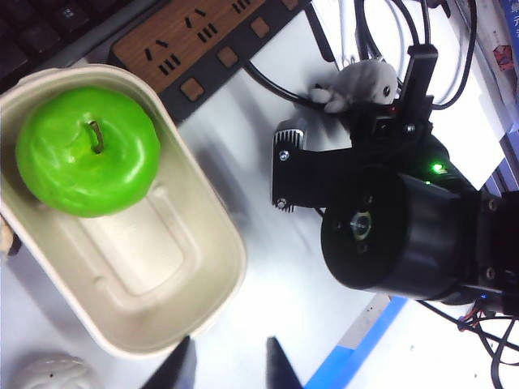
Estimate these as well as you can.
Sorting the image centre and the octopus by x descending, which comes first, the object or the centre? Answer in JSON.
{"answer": "the object"}

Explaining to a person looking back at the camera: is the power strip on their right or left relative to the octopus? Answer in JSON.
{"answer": "right"}

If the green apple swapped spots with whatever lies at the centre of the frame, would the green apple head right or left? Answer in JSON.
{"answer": "right"}

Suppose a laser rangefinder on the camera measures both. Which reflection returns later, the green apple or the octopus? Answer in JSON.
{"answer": "the octopus"}

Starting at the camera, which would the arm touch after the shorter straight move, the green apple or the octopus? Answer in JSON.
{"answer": "the green apple"}

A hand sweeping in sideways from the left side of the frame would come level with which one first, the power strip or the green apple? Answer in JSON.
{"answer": "the green apple"}

